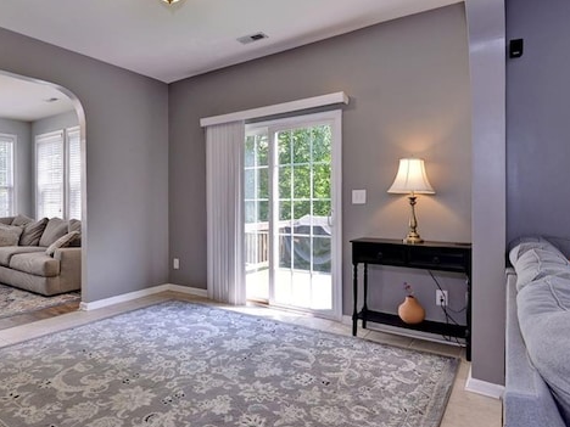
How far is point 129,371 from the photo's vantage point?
7.68 feet

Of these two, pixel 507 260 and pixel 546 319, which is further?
pixel 507 260

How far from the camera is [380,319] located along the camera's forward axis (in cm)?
313

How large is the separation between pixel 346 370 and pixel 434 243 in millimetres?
1167

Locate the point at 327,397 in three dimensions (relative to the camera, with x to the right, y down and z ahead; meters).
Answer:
(0.23, 1.04, 2.15)

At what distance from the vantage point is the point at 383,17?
10.8 feet

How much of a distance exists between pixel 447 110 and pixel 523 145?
0.61 metres

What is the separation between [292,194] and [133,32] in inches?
83.6

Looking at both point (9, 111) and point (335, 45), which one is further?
point (9, 111)

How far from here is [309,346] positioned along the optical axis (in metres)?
2.89

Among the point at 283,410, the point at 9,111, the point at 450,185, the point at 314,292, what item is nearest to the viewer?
the point at 283,410

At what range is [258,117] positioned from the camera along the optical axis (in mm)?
3918

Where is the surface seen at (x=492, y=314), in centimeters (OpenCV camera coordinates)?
(121, 60, 234)

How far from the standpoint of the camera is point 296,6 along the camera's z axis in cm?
300

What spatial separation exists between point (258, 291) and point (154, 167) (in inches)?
79.0

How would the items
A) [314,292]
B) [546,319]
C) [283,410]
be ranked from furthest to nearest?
[314,292]
[283,410]
[546,319]

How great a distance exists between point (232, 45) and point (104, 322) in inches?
115

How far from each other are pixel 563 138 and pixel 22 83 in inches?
224

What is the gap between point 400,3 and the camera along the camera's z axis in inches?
120

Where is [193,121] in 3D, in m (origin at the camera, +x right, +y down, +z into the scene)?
(-1.14, -1.13, 4.51)

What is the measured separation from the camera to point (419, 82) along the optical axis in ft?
10.6

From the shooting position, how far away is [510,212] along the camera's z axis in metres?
2.79
